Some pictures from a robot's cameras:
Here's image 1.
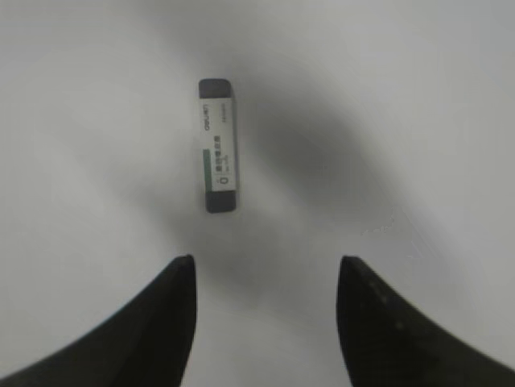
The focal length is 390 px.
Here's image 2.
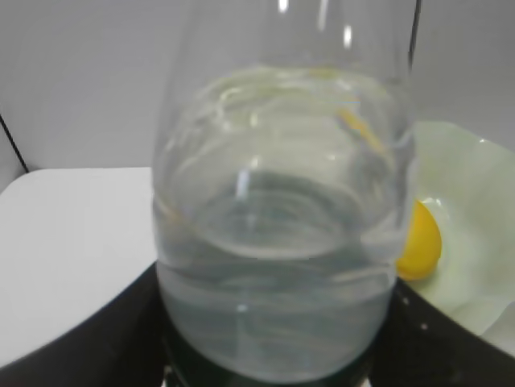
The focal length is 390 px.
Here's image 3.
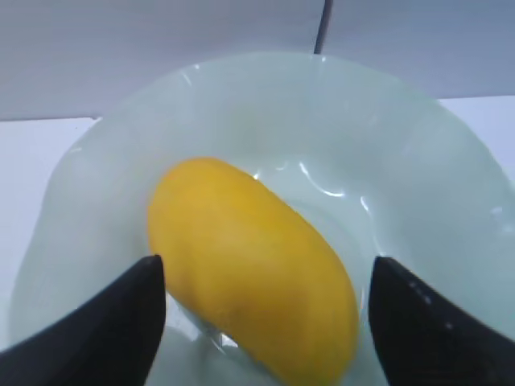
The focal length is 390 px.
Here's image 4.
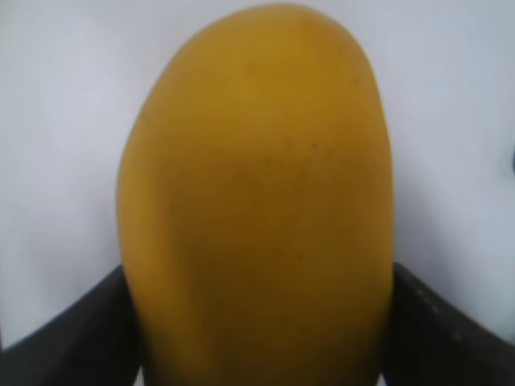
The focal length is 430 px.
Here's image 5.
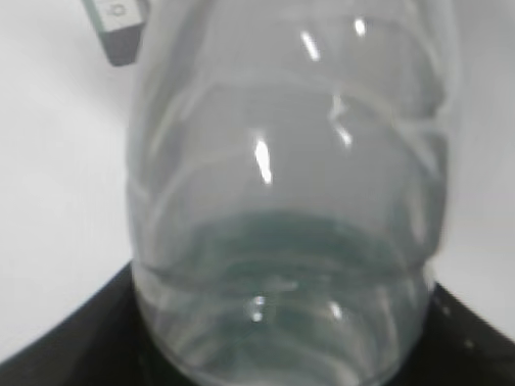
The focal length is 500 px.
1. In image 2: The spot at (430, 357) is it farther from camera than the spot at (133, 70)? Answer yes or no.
no
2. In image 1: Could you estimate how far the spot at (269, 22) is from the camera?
roughly 19.5 cm
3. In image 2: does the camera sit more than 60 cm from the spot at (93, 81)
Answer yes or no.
no
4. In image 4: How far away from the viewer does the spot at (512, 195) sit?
roughly 13.6 cm
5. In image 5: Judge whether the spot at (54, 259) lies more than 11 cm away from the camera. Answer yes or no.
yes
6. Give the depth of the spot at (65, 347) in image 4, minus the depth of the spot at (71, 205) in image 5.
-11.8 cm
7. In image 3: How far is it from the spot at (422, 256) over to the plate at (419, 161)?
roughly 5.3 cm
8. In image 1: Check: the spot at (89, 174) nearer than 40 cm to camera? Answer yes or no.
yes
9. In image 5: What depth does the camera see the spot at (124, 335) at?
roughly 9.4 cm
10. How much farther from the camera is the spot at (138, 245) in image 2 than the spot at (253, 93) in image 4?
23.5 cm
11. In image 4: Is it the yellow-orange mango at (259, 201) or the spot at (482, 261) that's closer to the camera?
the yellow-orange mango at (259, 201)
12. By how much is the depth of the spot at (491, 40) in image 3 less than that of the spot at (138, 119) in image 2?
11.9 cm
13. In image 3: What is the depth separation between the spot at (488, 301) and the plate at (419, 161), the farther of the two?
roughly 4.2 cm
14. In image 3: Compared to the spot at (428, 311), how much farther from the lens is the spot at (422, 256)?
roughly 12.9 cm
